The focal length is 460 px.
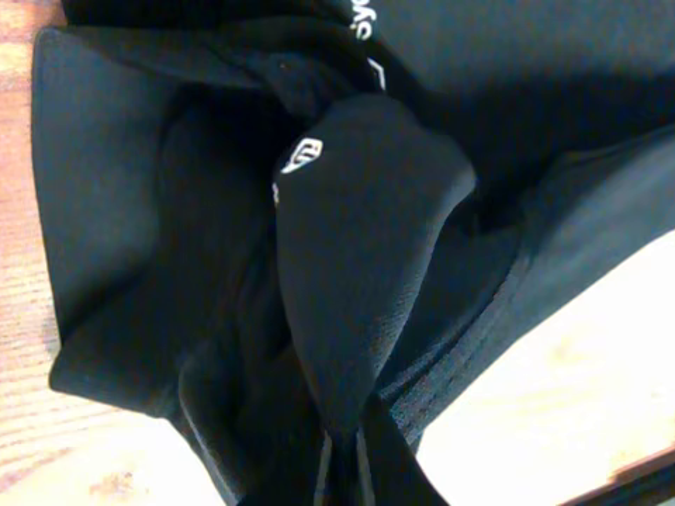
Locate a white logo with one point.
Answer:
(301, 152)

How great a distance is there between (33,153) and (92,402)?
13.2 cm

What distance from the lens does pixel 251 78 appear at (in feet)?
0.672

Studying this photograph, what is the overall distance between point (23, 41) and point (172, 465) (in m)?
0.232

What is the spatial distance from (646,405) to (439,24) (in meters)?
0.359

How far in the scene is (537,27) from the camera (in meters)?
0.253

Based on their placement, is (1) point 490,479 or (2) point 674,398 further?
(2) point 674,398

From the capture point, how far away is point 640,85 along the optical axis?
0.286 metres

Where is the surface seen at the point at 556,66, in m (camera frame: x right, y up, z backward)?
(0.128, 0.109, -0.264)

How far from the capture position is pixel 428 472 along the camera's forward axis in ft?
1.092

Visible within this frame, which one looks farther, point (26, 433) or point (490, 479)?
point (490, 479)

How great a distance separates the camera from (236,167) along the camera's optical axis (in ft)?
0.706

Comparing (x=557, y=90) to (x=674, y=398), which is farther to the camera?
(x=674, y=398)

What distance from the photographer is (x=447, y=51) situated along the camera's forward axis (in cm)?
24.3

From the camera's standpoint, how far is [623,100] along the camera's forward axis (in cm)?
28.5

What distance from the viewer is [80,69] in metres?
0.194

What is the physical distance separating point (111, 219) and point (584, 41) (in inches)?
10.97

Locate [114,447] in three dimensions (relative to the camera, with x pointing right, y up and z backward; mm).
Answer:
(-126, -110, -257)
